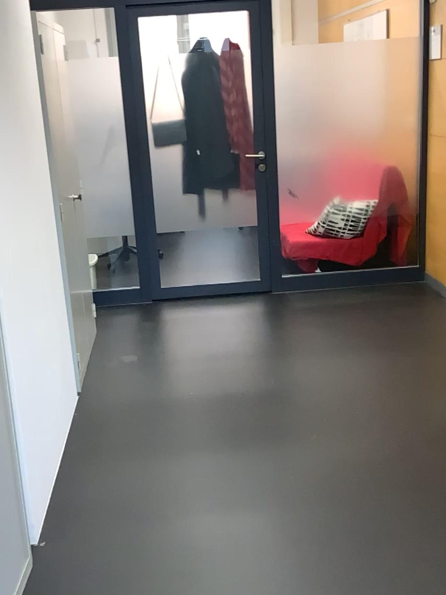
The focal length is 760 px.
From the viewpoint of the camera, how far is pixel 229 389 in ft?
12.9

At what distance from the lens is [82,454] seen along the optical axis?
331 centimetres

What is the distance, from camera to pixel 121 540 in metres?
2.67

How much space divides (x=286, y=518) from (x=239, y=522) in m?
0.17

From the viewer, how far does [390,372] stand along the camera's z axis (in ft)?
13.2

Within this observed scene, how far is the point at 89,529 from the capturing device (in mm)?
2742

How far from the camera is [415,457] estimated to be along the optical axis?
3.11 meters

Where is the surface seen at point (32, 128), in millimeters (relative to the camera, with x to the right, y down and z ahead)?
(-797, -705, 3158)

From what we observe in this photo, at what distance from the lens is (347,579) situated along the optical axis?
2.39 m

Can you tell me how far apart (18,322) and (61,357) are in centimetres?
102

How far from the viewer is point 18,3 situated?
9.65 ft

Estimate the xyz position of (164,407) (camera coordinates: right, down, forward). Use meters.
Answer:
(-0.29, 0.54, 3.75)

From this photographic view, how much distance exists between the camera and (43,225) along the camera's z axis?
3.36 m

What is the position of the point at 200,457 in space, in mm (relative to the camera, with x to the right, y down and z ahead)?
(-95, 678, 3225)
